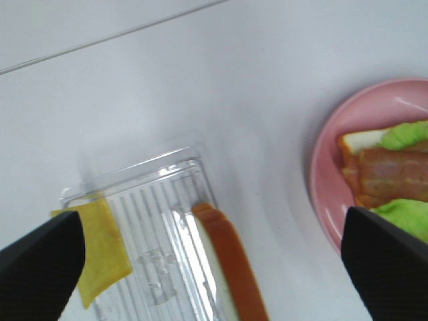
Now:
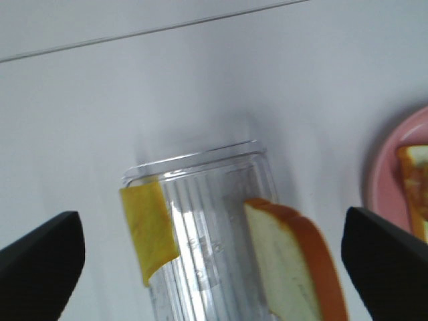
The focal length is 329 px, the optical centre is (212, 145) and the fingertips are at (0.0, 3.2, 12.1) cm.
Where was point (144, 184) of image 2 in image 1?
[89, 202]
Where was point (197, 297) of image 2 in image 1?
[154, 312]
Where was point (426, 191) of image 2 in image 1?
[364, 178]
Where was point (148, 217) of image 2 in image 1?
[94, 236]
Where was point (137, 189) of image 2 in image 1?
[80, 208]
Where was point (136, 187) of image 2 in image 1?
[78, 206]
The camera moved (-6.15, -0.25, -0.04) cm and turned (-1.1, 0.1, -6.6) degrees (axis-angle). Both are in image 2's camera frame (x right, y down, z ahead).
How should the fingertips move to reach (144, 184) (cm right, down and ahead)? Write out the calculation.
In image 1: (89, 202)
Lens distortion: small
With the camera's turn undone = (89, 202) rotated by (1.1, -0.1, 6.6) degrees = (83, 181)
Parallax in x = 83 − 144 = -61 px
Pixels from centre = 83 − 212 = -129 px
Depth = (focal length × move right − pixels from centre × move ahead) / parallax = (329 × (-6.15) − (-129) × (-0.04)) / (-61) = (-2023.35 − 5.16) / (-61) = -2028.51 / (-61) = 33.3 cm
Right of the camera = (x − centre x) × depth / focal length = (144 − 212) × 33.3 / 329 = -6.9 cm
Down from the camera = (y − centre y) × depth / focal length = (184 − 145) × 33.3 / 329 = 3.9 cm
Offset = (right, down, depth) − fingertips = (-6.9, 3.9, 33.3) − (0.0, 3.2, 12.1) = (-6.9, 0.7, 21.2) cm
Would closing now pinch that exact spot? no
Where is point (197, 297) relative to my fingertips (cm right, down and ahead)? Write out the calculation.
In image 1: (154, 312)
Lens distortion: small
With the camera's turn undone = (154, 312) rotated by (1.1, -0.1, 6.6) degrees = (136, 297)
Parallax in x = 136 − 197 = -61 px
Pixels from centre = 136 − 212 = -76 px
Depth = (focal length × move right − pixels from centre × move ahead) / parallax = (329 × (-6.15) − (-76) × (-0.04)) / (-61) = (-2023.35 − 3.04) / (-61) = -2026.39 / (-61) = 33.2 cm
Right of the camera ≈ -1.5 cm
Down from the camera ≈ 15.1 cm
Offset = (right, down, depth) − fingertips = (-1.5, 15.1, 33.2) − (0.0, 3.2, 12.1) = (-1.5, 11.9, 21.1) cm
Would closing now pinch that exact spot? no
